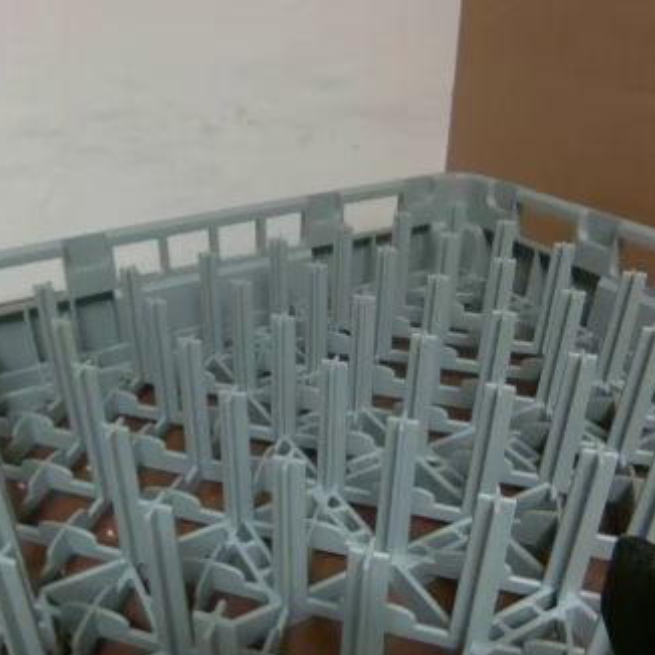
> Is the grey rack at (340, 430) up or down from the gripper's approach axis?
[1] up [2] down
[2] down
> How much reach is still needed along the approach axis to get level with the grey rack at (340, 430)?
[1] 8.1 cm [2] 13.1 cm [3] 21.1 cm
[3] 21.1 cm
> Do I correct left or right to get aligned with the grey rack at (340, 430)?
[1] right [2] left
[1] right
